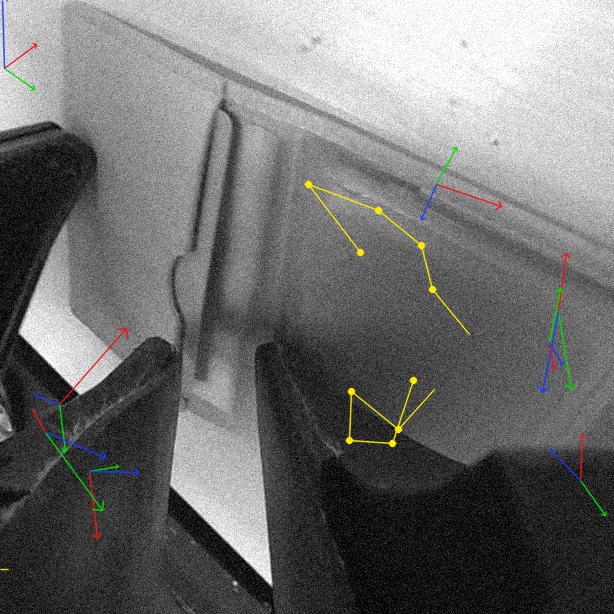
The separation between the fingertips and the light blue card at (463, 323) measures 6.1 centimeters.
